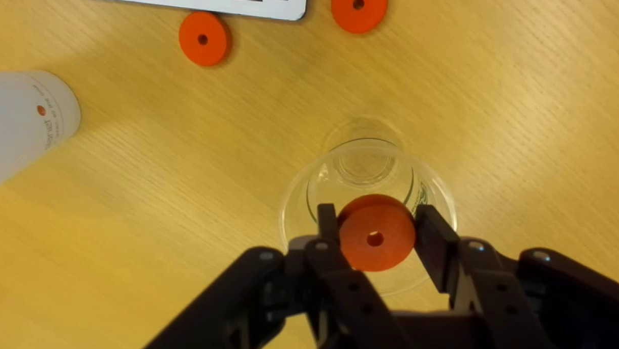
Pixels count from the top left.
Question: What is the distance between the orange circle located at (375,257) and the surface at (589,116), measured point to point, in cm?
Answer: 20.9 cm

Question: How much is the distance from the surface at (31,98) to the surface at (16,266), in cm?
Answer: 23.2 cm

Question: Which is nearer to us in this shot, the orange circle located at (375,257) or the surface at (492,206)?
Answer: the orange circle located at (375,257)

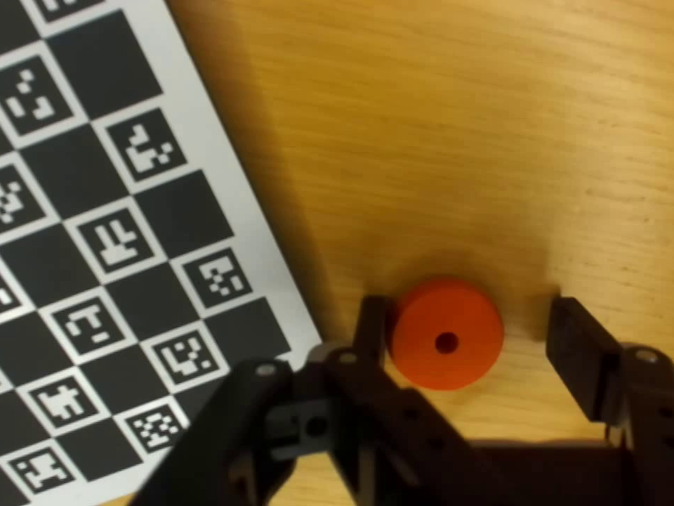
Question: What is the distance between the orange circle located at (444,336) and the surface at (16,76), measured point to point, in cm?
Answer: 13.5 cm

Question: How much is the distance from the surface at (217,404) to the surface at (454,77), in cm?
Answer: 10.6 cm

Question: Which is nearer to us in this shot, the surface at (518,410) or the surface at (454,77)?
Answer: the surface at (454,77)

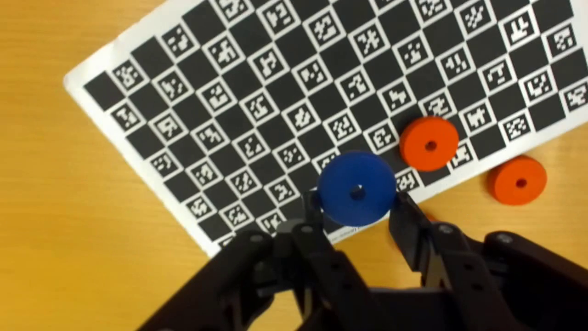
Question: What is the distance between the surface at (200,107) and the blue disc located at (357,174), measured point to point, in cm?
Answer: 12.0 cm

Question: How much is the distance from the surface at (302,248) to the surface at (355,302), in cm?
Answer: 3.4 cm

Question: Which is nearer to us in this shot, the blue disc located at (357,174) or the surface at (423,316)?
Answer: the surface at (423,316)

